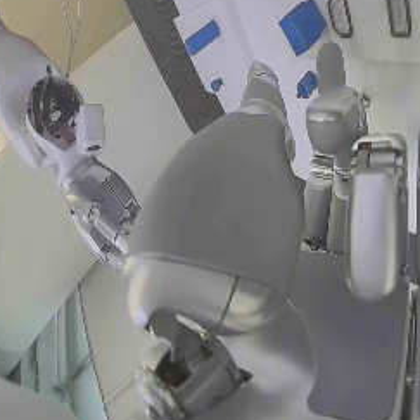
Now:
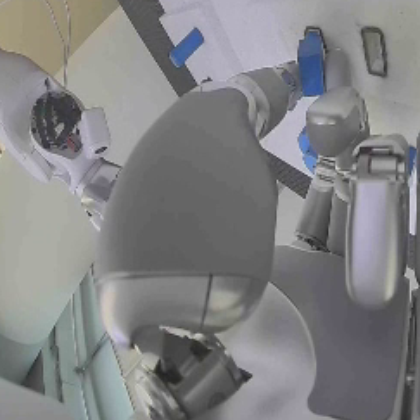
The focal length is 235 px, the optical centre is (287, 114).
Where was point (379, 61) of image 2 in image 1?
[402, 20]
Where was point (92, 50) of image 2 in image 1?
[99, 64]
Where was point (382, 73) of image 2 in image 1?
[406, 33]
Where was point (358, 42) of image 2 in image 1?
[382, 1]
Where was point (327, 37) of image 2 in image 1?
[351, 2]
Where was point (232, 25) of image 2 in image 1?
[251, 13]
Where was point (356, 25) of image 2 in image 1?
out of view
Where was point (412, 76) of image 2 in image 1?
out of view
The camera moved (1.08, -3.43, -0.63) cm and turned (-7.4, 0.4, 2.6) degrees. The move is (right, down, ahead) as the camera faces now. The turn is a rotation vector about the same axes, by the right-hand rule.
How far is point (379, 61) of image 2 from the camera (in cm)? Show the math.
Same point in image 1: (402, 20)
Lens distortion: too large to triangulate
Depth by eye ≈ 11.2 cm
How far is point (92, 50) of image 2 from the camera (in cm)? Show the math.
Same point in image 1: (99, 64)
Lens distortion: too large to triangulate
Depth by eye ≈ 111.7 cm
